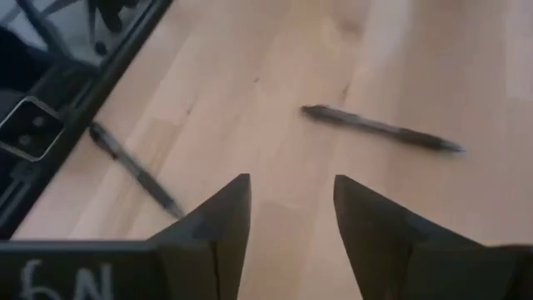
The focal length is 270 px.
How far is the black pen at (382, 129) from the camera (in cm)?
23.4
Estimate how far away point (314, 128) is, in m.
0.249
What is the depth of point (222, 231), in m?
0.063
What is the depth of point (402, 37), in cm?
29.0
